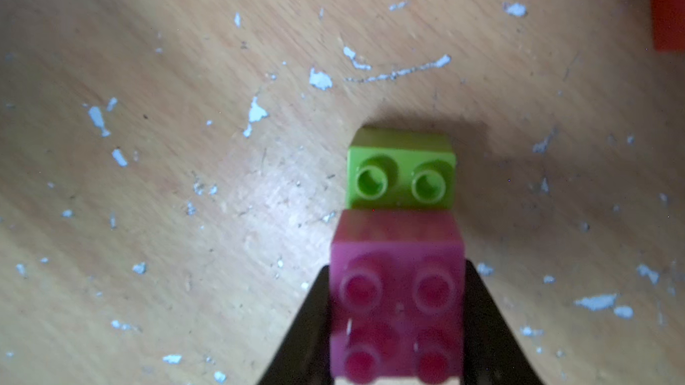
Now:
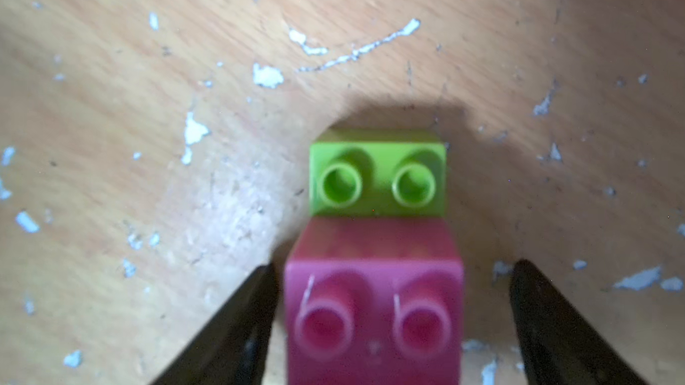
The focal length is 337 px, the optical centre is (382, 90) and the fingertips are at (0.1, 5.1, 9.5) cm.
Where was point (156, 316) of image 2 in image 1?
[206, 249]
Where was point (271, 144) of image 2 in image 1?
[314, 134]
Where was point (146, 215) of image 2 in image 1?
[210, 170]
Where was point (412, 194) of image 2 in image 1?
[427, 192]
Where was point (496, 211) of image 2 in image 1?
[488, 222]
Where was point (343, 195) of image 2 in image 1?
[372, 190]
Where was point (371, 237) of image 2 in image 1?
[395, 224]
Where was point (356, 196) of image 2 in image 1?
[382, 191]
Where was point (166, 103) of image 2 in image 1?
[238, 86]
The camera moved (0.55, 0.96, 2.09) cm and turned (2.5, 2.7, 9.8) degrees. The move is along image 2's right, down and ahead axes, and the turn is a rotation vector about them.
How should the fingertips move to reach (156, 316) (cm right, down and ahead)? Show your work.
Match in image 1: (206, 249)
Lens distortion: small
With the camera's turn undone = (206, 249) rotated by (-2.5, -2.7, -9.8) degrees = (214, 302)
Parallax in x = 214 - 156 = 58 px
Pixels from centre = 214 - 382 = -168 px
Depth = (focal length × move right - pixels from centre × move ahead) / parallax = (337 × 0.55 - (-168) × 2.09) / 58 = (185.35 - (-351.12)) / 58 = 536.47 / 58 = 9.2 cm
Right of the camera ≈ -6.2 cm
Down from the camera ≈ 5.8 cm
From the fingertips = (right, down, depth) - fingertips = (-6.2, 5.8, 9.2) - (0.1, 5.1, 9.5) = (-6.3, 0.7, -0.3) cm
Is that point where the fingertips would close? no
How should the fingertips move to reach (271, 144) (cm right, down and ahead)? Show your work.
Match in image 1: (314, 134)
Lens distortion: small
With the camera's turn undone = (314, 134) rotated by (-2.5, -2.7, -9.8) degrees = (307, 162)
Parallax in x = 307 - 271 = 36 px
Pixels from centre = 307 - 382 = -75 px
Depth = (focal length × move right - pixels from centre × move ahead) / parallax = (337 × 0.55 - (-75) × 2.09) / 36 = (185.35 - (-156.75)) / 36 = 342.1 / 36 = 9.5 cm
Right of the camera = (x - centre x) × depth / focal length = (271 - 382) × 9.5 / 337 = -3.1 cm
Down from the camera = (y - centre y) × depth / focal length = (144 - 90) × 9.5 / 337 = 1.5 cm
From the fingertips = (right, down, depth) - fingertips = (-3.1, 1.5, 9.5) - (0.1, 5.1, 9.5) = (-3.2, -3.6, 0.0) cm
Is that point where the fingertips would close? no
